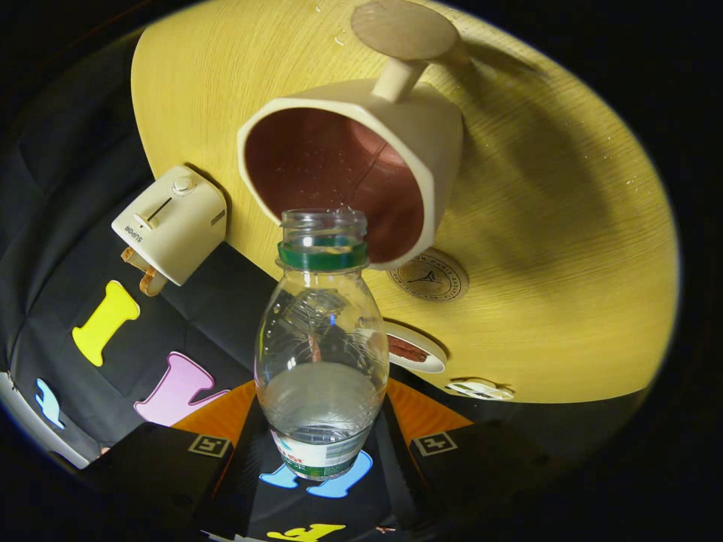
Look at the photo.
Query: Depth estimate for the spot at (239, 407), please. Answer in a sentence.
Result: Relative to the camera, the spot at (239, 407) sits at a depth of 9.2 cm.
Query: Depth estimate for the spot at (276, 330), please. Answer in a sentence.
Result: Relative to the camera, the spot at (276, 330) sits at a depth of 8.7 cm.
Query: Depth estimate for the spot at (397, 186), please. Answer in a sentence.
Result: Relative to the camera, the spot at (397, 186) sits at a depth of 15.5 cm.
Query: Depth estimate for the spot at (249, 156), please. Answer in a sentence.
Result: Relative to the camera, the spot at (249, 156) sits at a depth of 8.8 cm.
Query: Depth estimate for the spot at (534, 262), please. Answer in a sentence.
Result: Relative to the camera, the spot at (534, 262) sits at a depth of 17.5 cm.
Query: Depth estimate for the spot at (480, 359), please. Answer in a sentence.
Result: Relative to the camera, the spot at (480, 359) sits at a depth of 40.1 cm.
